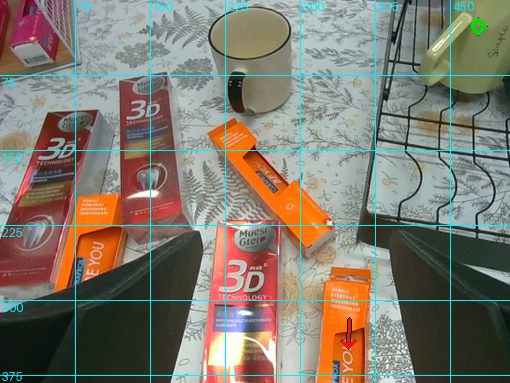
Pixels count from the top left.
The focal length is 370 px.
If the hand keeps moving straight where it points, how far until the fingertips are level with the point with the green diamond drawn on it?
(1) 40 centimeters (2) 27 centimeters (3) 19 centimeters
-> (2)
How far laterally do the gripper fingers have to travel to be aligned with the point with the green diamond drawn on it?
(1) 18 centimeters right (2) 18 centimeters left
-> (1)
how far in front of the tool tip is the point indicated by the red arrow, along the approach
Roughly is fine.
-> 1 centimeter
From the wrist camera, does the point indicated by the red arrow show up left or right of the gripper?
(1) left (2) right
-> (2)
